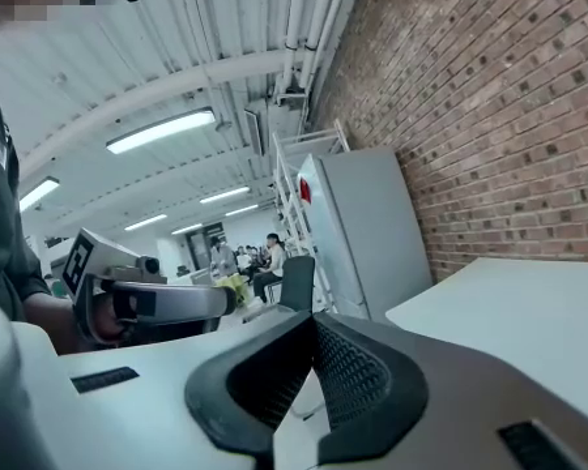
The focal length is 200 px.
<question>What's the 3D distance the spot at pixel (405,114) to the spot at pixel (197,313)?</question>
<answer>Roughly 1303 mm in a straight line.</answer>
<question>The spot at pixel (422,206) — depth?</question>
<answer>1068 mm from the camera.</answer>
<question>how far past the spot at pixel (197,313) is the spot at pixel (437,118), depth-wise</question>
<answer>My estimate is 583 mm.</answer>
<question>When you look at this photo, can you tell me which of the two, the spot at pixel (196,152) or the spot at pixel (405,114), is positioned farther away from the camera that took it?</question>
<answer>the spot at pixel (196,152)</answer>
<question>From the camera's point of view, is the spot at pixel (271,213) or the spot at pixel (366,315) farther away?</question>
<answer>I'd go with the spot at pixel (271,213).</answer>
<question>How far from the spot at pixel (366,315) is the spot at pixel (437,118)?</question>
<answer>Roughly 1115 mm.</answer>
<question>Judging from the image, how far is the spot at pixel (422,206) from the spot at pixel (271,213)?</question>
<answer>The distance is about 3370 mm.</answer>
